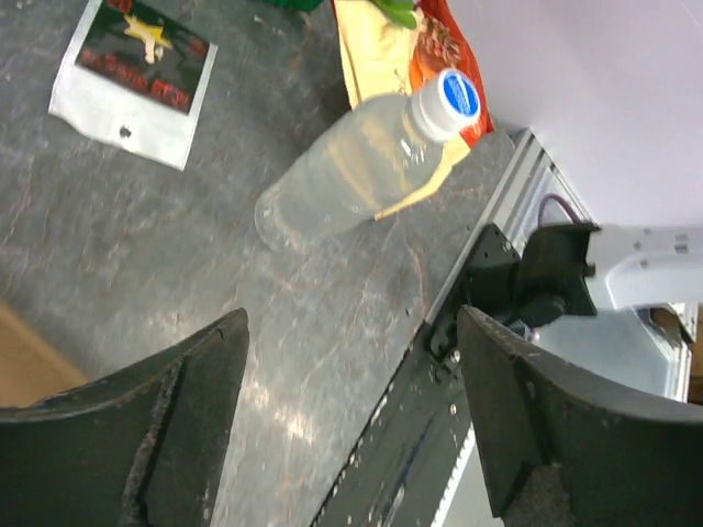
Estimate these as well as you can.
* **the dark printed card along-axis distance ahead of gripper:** 10.3 inches
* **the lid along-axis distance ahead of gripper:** 4.4 inches
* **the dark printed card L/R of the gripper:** left
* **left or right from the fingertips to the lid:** right
